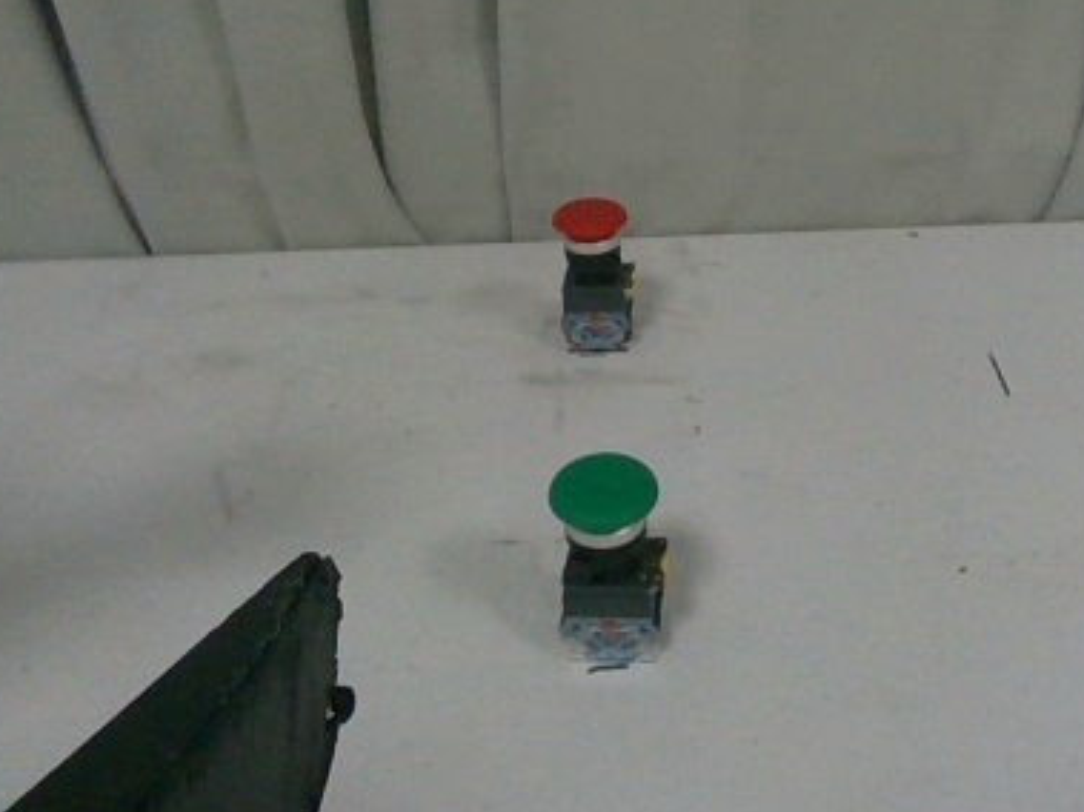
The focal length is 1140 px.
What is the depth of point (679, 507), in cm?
50.3
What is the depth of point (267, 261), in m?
0.706
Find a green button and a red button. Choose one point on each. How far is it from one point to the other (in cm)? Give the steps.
Green button: pixel (604, 490), depth: about 40.3 cm
Red button: pixel (587, 218), depth: about 57.9 cm
Difference across the image: about 11.1 cm
Depth difference = 57.9 - 40.3 = 17.6 cm
Total distance = sqrt(difference across the image^2 + depth difference^2) = sqrt(11.1^2 + 17.6^2) = 20.8 cm
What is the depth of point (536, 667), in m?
0.428
